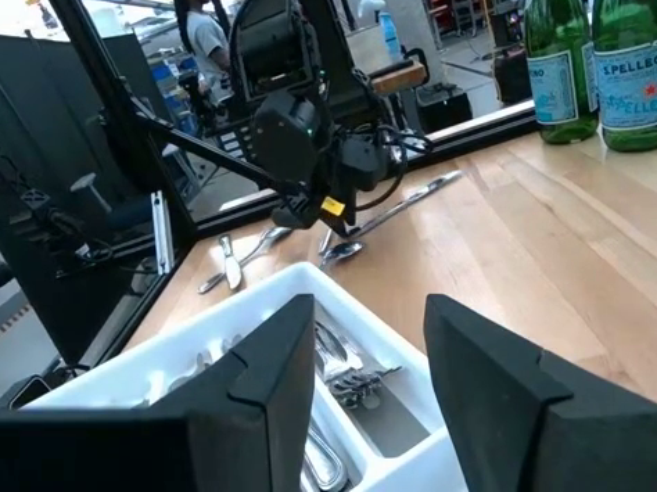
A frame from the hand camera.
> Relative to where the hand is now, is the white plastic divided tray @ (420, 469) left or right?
right
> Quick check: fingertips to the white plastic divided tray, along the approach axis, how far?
8.0 centimetres
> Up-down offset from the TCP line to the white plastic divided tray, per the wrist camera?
down: 13.5 centimetres
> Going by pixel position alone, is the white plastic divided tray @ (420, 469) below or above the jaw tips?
below
